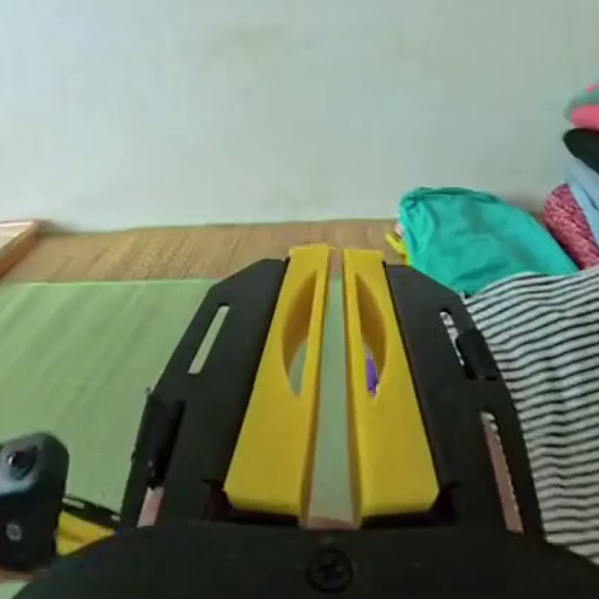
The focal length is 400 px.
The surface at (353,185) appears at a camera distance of 43.8 inches.
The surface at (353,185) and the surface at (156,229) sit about 25.9 inches from each other.
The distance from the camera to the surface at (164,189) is 46.9 inches.
